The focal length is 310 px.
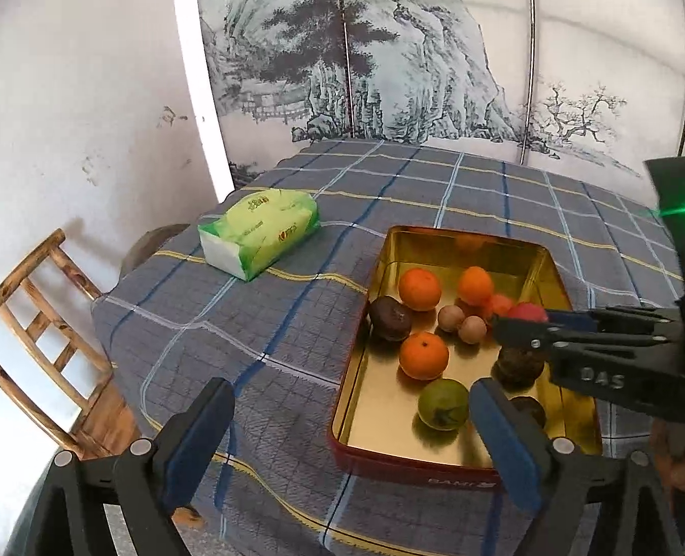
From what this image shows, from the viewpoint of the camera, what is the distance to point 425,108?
74.2 centimetres

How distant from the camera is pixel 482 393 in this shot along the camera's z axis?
0.097m

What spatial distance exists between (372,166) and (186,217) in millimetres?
763

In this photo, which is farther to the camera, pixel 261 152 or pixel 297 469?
pixel 261 152

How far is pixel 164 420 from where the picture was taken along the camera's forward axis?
21.5 cm

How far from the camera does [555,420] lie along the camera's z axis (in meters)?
0.185

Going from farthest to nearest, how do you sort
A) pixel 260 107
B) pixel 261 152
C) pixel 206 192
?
1. pixel 206 192
2. pixel 261 152
3. pixel 260 107

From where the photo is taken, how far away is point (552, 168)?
69.0 cm

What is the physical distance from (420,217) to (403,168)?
0.216m

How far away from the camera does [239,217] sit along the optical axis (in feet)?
1.117

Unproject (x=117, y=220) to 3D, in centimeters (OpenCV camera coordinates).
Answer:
(-69.5, -18.8, 77.5)

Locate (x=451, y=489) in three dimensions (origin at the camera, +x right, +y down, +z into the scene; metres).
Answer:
(0.071, 0.138, 0.161)

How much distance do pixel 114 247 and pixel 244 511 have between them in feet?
3.024

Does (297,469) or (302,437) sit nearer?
(297,469)

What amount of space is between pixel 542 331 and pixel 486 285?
0.134 metres

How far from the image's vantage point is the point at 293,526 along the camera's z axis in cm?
16.5

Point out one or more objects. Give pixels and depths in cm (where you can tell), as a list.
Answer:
- painted screen [405,51]: 65.2 cm
- wooden chair [34,341]
- red tomato [526,312]: 17.5 cm
- green fruit [443,404]: 18.3 cm
- green tissue pack [260,234]: 34.2 cm
- tablecloth [232,336]: 27.1 cm

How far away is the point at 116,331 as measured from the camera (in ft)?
0.969
